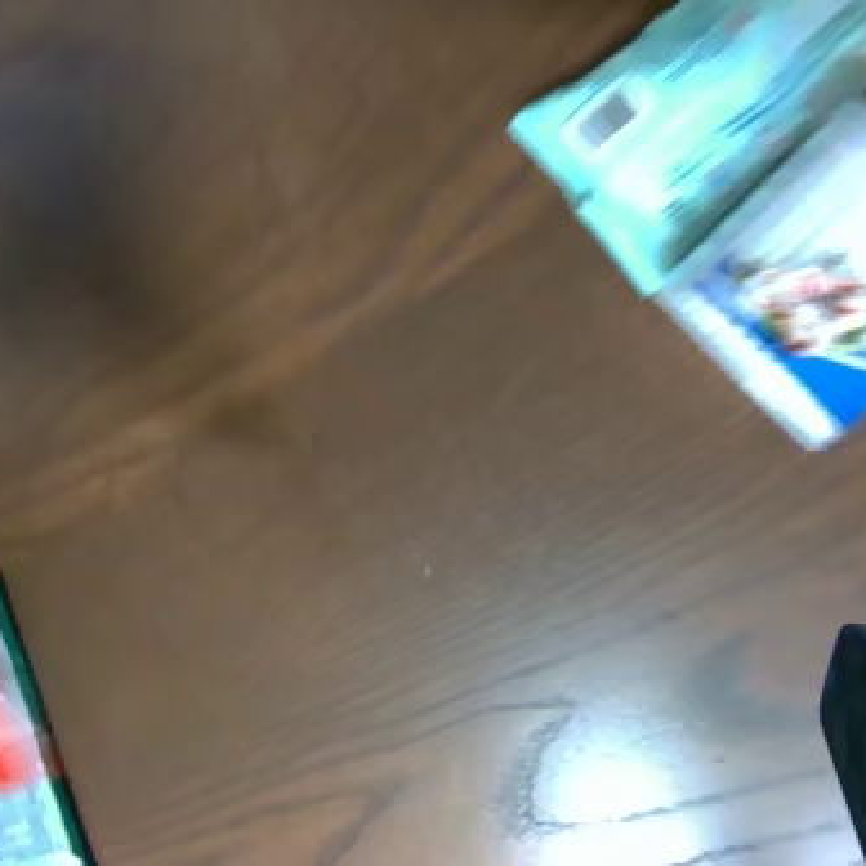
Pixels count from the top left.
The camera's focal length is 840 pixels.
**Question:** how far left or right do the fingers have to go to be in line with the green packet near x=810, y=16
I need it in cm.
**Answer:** I'd say 13.7 cm to the right.

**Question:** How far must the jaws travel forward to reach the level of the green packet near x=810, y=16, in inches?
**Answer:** 9.0 in.

